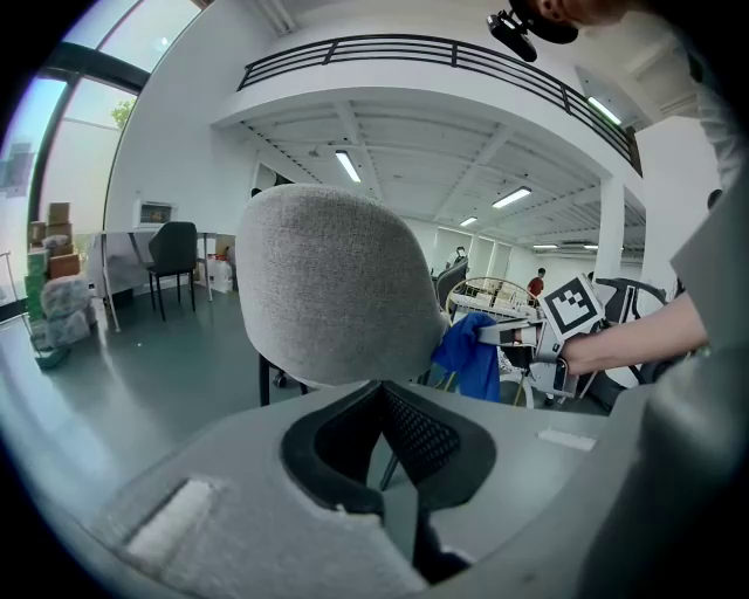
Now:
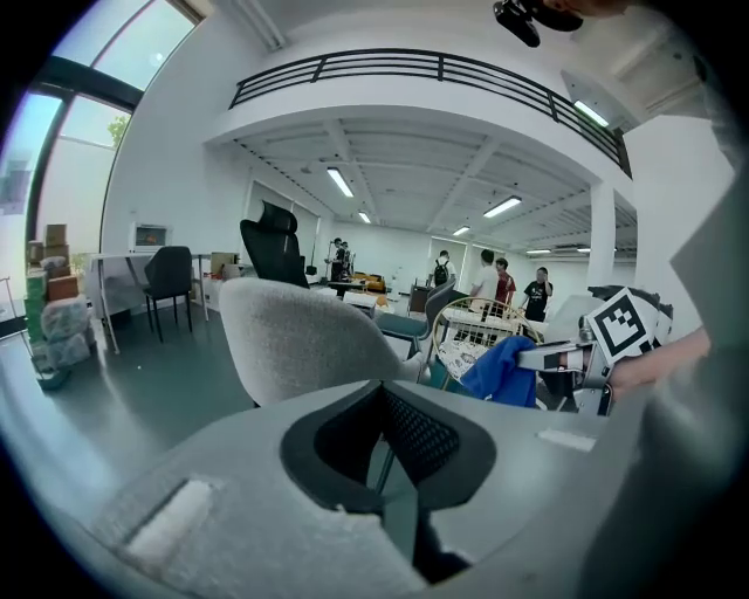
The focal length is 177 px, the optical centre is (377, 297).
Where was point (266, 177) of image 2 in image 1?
[272, 160]
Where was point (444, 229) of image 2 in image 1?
[451, 220]
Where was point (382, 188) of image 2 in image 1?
[390, 175]
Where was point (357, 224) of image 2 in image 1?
hidden
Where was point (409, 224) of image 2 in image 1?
[415, 212]
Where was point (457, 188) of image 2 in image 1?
[466, 177]
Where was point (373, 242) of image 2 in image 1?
hidden
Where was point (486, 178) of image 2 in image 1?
[496, 167]
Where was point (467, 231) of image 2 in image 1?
[474, 221]
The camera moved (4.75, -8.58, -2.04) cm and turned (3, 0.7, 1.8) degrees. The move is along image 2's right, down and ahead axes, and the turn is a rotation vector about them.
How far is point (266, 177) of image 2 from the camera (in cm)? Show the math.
Match in image 1: (272, 160)
Lens distortion: too large to triangulate
Depth: about 290.8 cm
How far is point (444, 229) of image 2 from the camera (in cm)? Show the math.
Match in image 1: (451, 220)
Lens distortion: small
Corrected for the turn = (451, 220) rotated by (-3, -0.7, -1.8) degrees = (445, 229)
Shift in x = 445 - 444 = 1 px, too small to triangulate
Depth: about 466.9 cm
